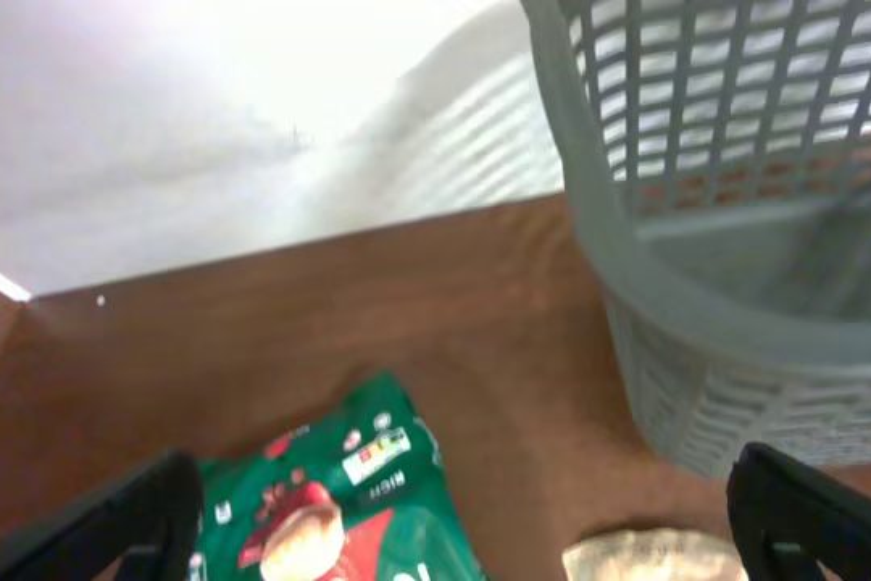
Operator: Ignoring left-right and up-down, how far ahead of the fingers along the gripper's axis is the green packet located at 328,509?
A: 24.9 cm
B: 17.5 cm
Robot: B: 17.5 cm
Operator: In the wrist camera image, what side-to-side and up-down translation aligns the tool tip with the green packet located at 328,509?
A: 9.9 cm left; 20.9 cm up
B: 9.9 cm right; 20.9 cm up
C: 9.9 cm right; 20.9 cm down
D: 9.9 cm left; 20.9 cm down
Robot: D: 9.9 cm left; 20.9 cm down
